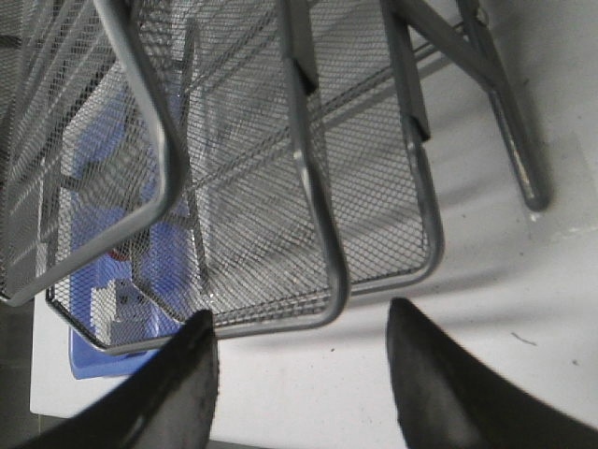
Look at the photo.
> Find the distance between point (438, 288) and point (351, 311). Use cm. A rough figure will do.
6 cm
> Find the distance between point (526, 290) and point (514, 121). Use cm. A rough figure will do.
8 cm
> Find the distance between point (97, 119) and point (377, 417). Use cm. A rough figure will do.
21 cm
> Could you figure out which of point (377, 417) and point (514, 121) is farther away?
point (377, 417)
